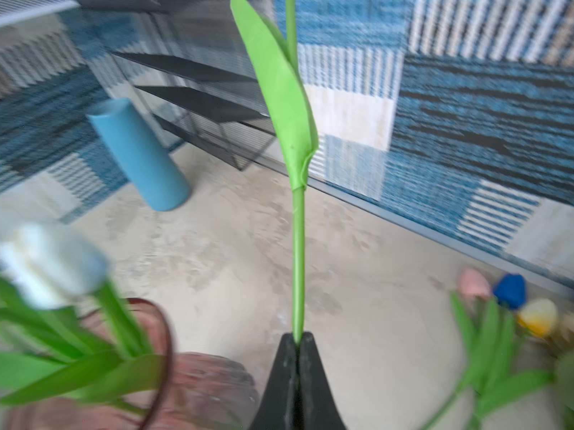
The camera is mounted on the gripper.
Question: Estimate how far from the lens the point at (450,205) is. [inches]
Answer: It's about 15.5 in away.

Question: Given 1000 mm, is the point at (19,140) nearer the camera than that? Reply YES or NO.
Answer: YES

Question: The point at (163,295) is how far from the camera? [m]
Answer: Its depth is about 0.437 m.

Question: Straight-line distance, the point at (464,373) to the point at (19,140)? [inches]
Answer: I get 35.4 in.

